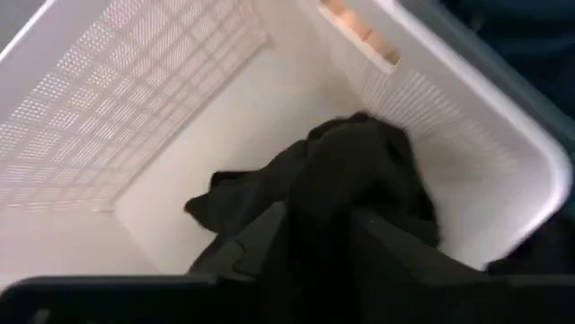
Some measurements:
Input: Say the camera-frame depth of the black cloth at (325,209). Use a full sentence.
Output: The depth of the black cloth at (325,209) is 0.099 m.
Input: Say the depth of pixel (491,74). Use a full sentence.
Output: The depth of pixel (491,74) is 0.281 m.
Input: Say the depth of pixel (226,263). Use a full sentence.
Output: The depth of pixel (226,263) is 0.063 m.
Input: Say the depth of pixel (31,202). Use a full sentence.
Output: The depth of pixel (31,202) is 0.282 m.
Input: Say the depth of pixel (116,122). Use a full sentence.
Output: The depth of pixel (116,122) is 0.296 m.
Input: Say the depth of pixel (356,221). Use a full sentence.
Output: The depth of pixel (356,221) is 0.092 m.
